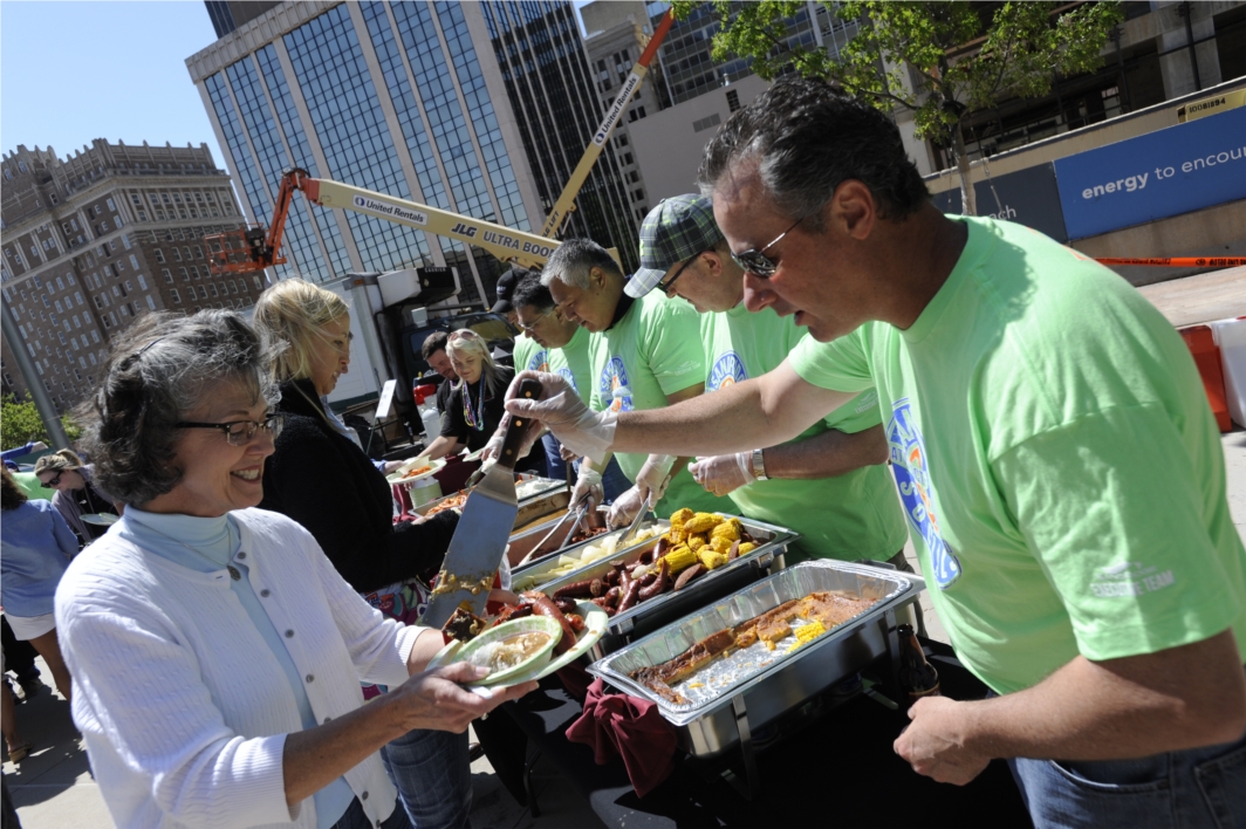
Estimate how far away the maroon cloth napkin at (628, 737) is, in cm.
181.3
